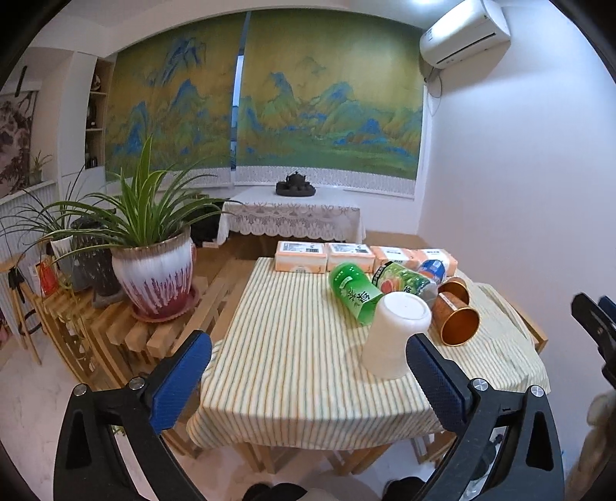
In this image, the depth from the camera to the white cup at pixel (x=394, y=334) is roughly 10 in.
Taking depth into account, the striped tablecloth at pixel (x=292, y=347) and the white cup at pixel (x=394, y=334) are 6 in apart.
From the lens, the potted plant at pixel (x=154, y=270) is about 12 in away.
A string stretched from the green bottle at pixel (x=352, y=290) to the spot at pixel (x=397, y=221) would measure 69 in.
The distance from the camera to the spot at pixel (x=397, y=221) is 76 in.
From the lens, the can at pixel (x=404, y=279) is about 15 in away.
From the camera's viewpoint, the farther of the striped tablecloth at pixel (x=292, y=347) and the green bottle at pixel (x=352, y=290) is the green bottle.
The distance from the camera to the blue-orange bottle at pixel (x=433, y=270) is 18 in.
